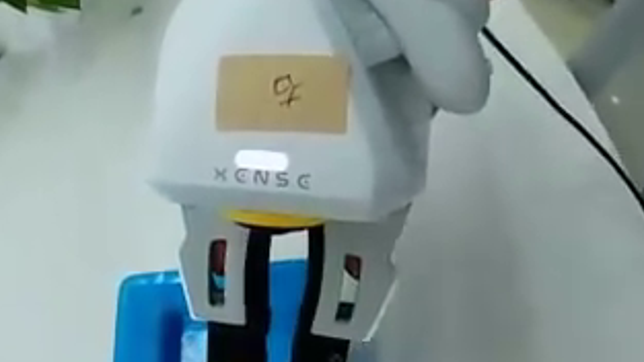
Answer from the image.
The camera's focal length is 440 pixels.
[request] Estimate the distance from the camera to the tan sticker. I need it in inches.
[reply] 3.2 inches
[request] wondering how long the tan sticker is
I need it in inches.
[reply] 1.0 inches
